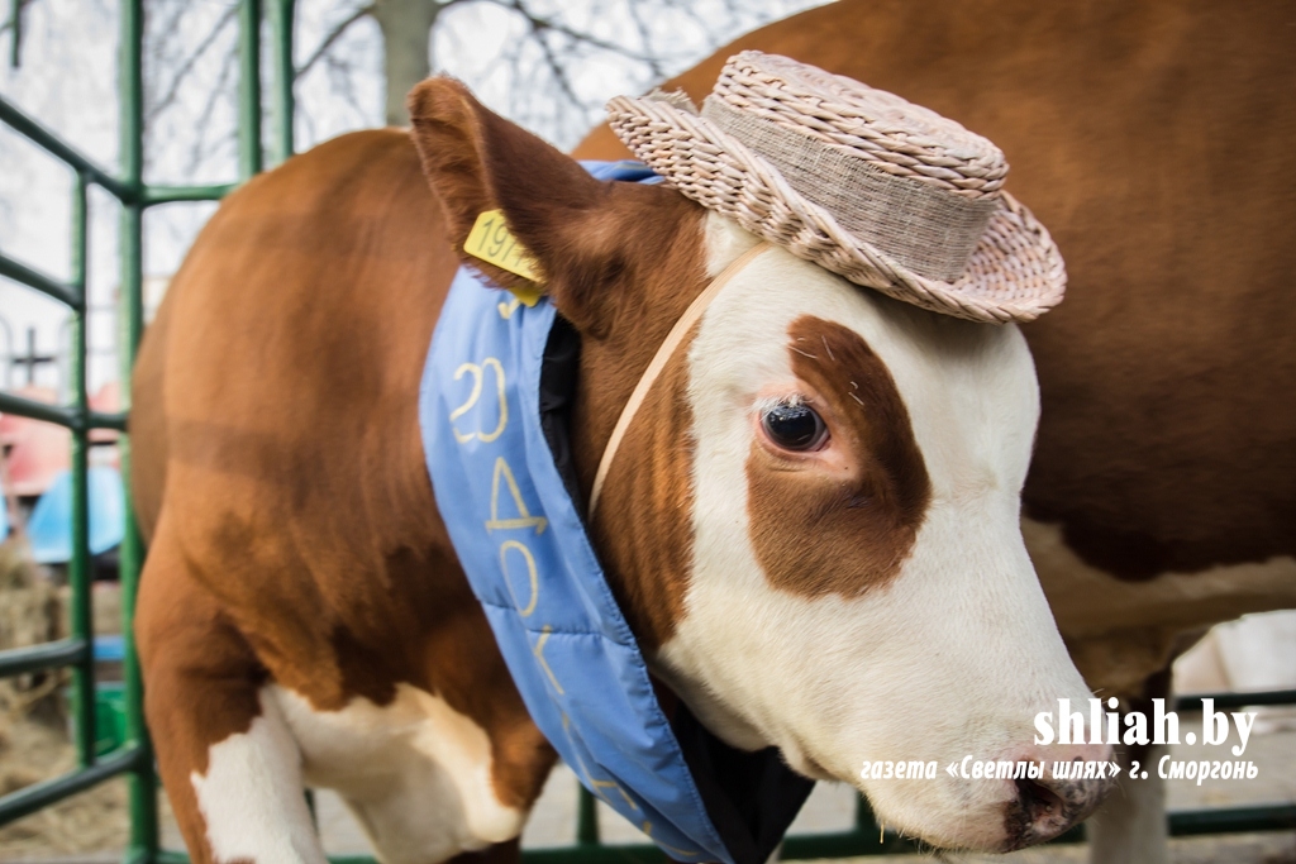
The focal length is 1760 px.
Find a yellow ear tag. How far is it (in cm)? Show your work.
Location: (503, 253)
Endpoints: (477, 216), (539, 300)
Size in pixels = sqrt((539 - 477)**2 + (300 - 216)**2) = 104 px
Actual size ~ 5.0 cm
Distance from the camera = focal length * actual size / size in pixels = 1760 * 5.0 / 104 = 84.6 cm
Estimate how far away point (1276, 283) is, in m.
0.904
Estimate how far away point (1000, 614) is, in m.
0.748
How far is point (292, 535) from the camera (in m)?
0.942
